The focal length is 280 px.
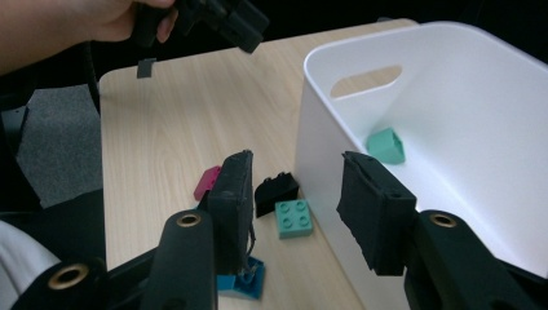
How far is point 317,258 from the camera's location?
0.266 meters

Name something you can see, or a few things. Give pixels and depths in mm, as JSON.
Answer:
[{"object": "small black brick", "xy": [278, 193], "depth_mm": 274}, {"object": "mint four-stud brick", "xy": [294, 217], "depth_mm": 271}]

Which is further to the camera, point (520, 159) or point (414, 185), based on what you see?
point (414, 185)

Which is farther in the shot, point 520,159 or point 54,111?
point 54,111

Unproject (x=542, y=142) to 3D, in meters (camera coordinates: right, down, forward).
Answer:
(0.220, -0.010, 0.228)

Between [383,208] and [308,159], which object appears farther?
[308,159]

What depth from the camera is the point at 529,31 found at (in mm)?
1280

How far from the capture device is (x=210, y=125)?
0.368m

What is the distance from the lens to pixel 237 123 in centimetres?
37.2

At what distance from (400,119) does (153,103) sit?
32.5 cm

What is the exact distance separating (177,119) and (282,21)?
870mm

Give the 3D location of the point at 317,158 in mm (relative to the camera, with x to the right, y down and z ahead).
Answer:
(35, 3, 223)

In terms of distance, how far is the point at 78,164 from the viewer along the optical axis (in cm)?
105.7

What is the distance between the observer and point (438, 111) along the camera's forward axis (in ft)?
0.989

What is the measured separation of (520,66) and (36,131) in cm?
150.3

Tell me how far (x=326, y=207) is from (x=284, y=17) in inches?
40.13

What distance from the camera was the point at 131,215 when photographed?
0.286 metres

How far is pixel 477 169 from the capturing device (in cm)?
28.5
